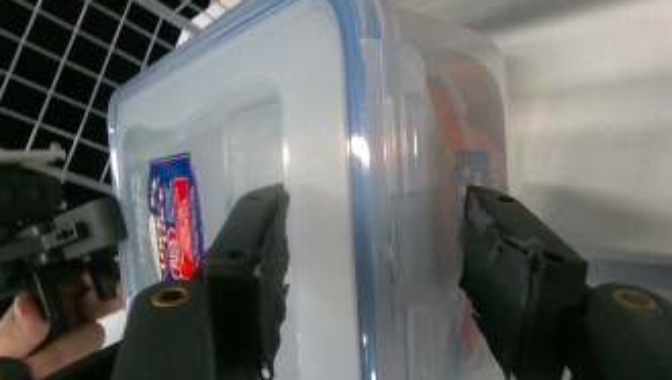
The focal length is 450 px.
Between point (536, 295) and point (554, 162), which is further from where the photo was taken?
point (554, 162)

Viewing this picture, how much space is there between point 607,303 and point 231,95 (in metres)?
0.106

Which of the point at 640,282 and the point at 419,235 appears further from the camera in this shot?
the point at 640,282

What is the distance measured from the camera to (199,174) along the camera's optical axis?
0.536ft

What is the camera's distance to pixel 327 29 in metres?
0.087

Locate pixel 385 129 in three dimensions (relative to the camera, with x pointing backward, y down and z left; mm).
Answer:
(-83, -11, -9)

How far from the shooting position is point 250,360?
0.073 metres

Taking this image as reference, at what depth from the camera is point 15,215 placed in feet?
0.893

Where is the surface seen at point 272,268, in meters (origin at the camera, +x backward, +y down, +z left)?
(-0.083, 0.015, 0.012)

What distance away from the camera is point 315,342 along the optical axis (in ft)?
0.318

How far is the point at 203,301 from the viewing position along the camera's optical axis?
0.066 m

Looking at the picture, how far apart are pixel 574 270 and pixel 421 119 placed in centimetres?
3.8

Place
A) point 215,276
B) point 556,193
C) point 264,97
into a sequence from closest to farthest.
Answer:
point 215,276, point 264,97, point 556,193

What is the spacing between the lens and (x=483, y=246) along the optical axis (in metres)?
0.088

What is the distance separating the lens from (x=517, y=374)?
0.075 metres

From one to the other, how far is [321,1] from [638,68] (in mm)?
100

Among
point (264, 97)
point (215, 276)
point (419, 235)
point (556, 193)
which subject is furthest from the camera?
point (556, 193)

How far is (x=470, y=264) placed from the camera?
9.3cm

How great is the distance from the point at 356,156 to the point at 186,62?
0.107 m

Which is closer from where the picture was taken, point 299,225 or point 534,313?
point 534,313

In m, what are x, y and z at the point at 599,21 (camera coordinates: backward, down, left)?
(-0.145, -0.054, -0.085)

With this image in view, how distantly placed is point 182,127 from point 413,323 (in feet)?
0.398

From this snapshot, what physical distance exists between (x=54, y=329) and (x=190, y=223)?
0.158 m
